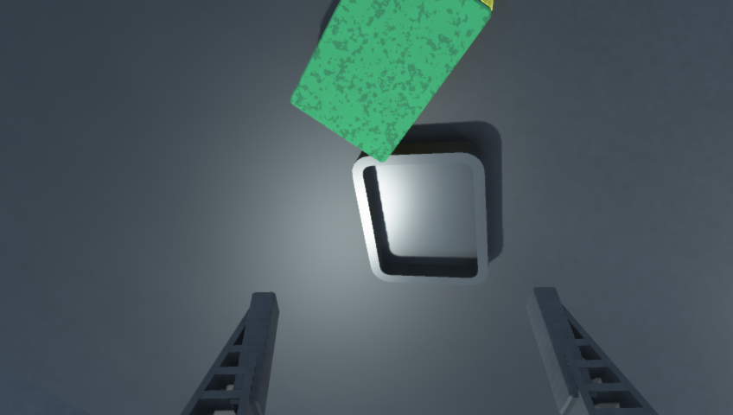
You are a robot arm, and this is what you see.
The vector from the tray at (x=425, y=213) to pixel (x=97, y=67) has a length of 10 in.
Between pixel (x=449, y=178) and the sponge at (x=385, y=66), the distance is 4 in.
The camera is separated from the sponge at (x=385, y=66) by 9 in.
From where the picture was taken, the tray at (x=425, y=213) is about 13 in away.
